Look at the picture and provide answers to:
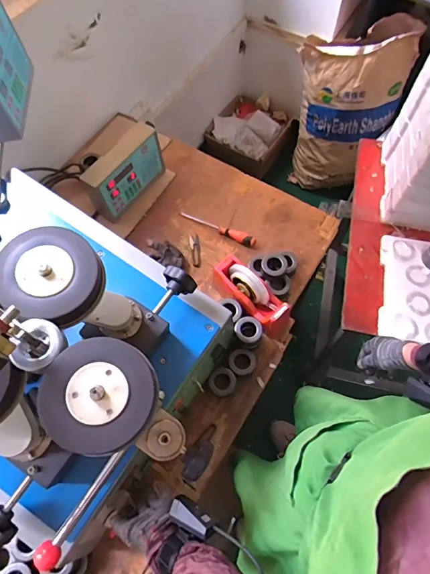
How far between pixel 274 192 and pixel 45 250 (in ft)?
2.340

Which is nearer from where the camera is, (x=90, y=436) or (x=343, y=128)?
(x=90, y=436)

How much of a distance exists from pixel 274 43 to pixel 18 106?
3.914ft

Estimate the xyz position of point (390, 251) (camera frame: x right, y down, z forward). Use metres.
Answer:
(0.421, -0.086, 0.926)

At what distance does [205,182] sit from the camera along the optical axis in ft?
3.480

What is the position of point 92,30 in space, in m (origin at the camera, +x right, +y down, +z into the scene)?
(-0.317, -0.661, 0.994)

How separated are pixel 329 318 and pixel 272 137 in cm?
89.0

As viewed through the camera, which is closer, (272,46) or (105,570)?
(105,570)

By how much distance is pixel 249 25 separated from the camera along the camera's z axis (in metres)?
1.560

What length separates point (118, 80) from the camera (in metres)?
1.152

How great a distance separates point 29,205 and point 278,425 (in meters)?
1.068

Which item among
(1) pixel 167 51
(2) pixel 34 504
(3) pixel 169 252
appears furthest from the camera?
(1) pixel 167 51

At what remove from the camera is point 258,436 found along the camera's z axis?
4.572ft

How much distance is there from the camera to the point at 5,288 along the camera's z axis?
49.3 centimetres

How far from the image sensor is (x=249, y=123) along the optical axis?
5.785ft

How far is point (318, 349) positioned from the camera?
1322mm

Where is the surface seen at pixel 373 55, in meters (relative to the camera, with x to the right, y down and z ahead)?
(0.523, -0.761, 1.271)

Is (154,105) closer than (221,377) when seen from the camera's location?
No

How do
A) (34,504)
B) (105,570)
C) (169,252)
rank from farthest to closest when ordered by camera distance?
(169,252), (105,570), (34,504)

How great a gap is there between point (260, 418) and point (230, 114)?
1.355m

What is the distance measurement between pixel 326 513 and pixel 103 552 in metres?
0.577

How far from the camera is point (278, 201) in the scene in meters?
1.035

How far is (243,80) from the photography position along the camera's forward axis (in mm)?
1755
